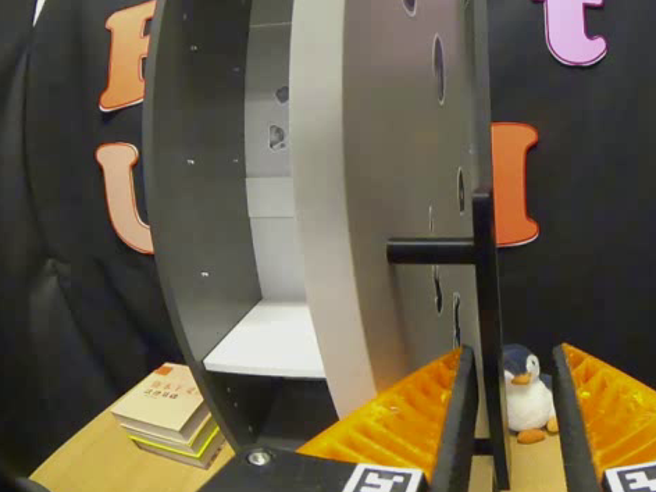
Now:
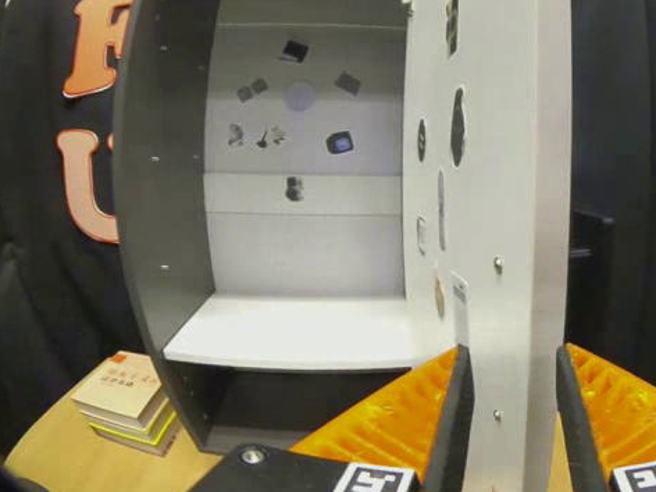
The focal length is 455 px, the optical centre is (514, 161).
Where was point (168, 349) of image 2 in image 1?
[209, 359]
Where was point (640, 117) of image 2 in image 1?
out of view
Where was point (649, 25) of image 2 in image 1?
out of view
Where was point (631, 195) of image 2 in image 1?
out of view
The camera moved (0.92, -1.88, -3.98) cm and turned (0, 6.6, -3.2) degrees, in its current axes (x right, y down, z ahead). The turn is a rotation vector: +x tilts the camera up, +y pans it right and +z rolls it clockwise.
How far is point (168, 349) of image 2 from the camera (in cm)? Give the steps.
Match in image 1: (209, 359)
Lens distortion: too large to triangulate
Depth by eye ≈ 39.3 cm
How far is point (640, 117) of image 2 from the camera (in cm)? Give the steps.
Match in image 1: out of view, so can't triangulate
Depth by eye ≈ 127.3 cm
